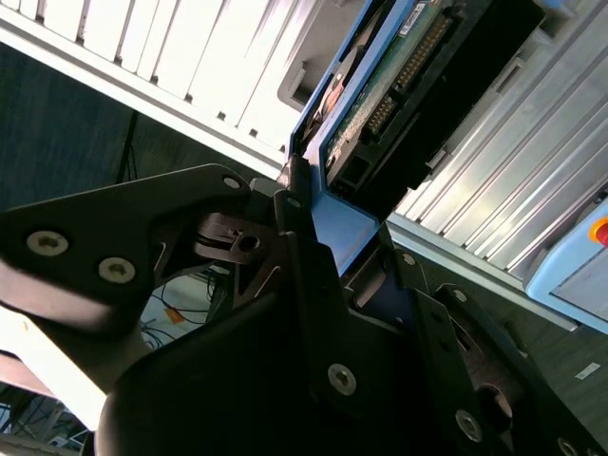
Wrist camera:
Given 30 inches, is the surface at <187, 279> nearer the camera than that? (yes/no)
no
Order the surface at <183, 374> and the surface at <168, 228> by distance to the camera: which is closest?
the surface at <183, 374>
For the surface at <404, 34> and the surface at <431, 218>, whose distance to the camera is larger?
the surface at <431, 218>
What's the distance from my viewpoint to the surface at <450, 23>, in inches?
4.3 inches
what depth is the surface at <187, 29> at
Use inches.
14.9 inches
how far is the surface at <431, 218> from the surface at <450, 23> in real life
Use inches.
15.8 inches
